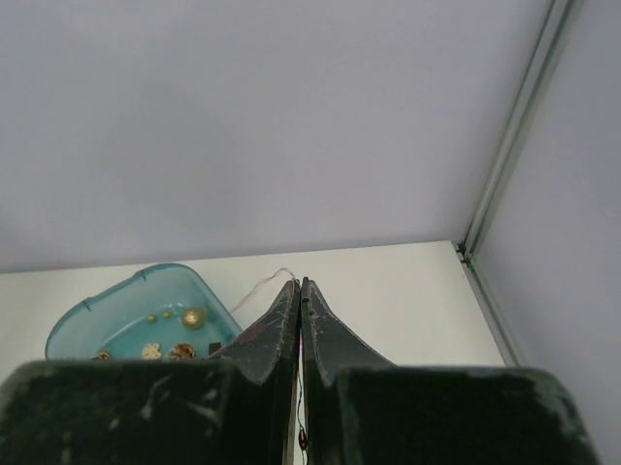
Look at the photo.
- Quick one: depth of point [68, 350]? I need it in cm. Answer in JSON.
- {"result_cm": 59.1}
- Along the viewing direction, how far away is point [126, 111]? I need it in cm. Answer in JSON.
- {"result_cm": 56.9}
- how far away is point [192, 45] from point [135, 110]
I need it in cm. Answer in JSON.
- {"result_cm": 13.8}
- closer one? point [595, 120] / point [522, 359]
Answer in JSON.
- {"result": "point [595, 120]"}
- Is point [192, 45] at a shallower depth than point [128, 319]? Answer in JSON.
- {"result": true}
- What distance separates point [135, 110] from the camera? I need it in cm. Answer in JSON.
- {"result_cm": 56.9}
